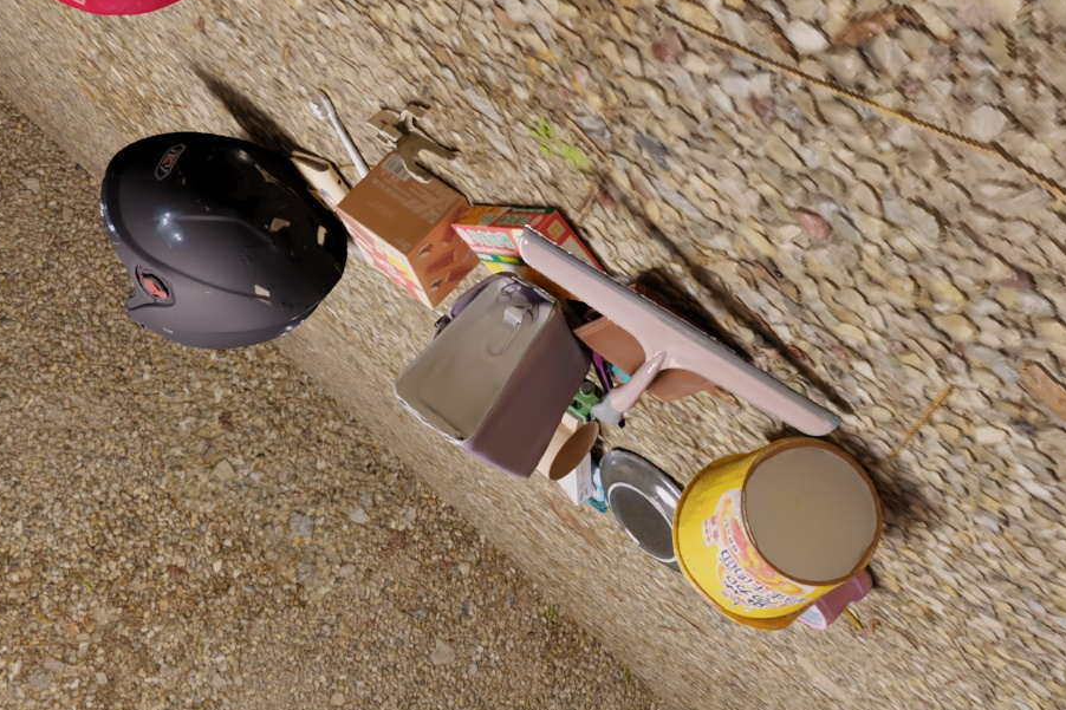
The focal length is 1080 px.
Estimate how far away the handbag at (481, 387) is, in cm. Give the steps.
Edges: (551, 297), (452, 443)
Real size parallel to the image plane ≈ 15.4 cm
Apparent size = √((551 − 452)² + (443 − 297)²) = 176 px
Distance from the camera = focal length × real size ÷ apparent size = 1080 × 15.4 ÷ 176 = 94.5 cm
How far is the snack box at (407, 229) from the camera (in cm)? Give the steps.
Edges: (359, 180), (467, 275)
Real size parallel to the image plane ≈ 13.0 cm
Apparent size = √((467 − 359)² + (275 − 180)²) = 144 px
Distance from the camera = focal length × real size ÷ apparent size = 1080 × 13.0 ÷ 144 = 97.5 cm
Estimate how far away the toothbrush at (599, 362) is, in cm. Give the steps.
Edges: (586, 306), (600, 401)
Real size parallel to the image plane ≈ 8.7 cm
Apparent size = √((600 − 586)² + (401 − 306)²) = 96 px
Distance from the camera = focal length × real size ÷ apparent size = 1080 × 8.7 ÷ 96 = 97.9 cm
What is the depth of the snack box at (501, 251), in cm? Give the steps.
Edges: (458, 215), (602, 269)
Real size parallel to the image plane ≈ 12.5 cm
Apparent size = √((602 − 458)² + (269 − 215)²) = 154 px
Distance from the camera = focal length × real size ÷ apparent size = 1080 × 12.5 ÷ 154 = 87.7 cm
